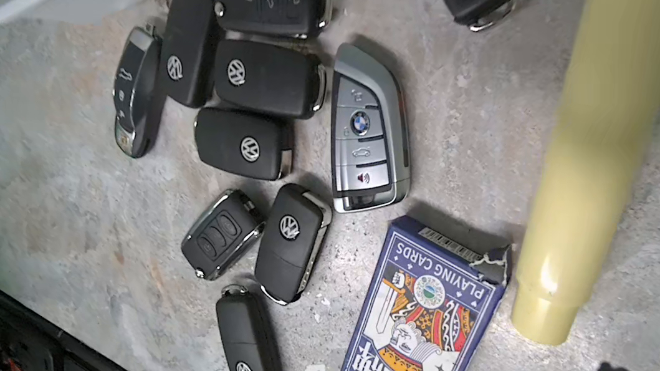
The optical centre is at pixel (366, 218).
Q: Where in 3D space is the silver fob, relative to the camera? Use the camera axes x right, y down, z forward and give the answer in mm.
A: (-3, -34, 208)
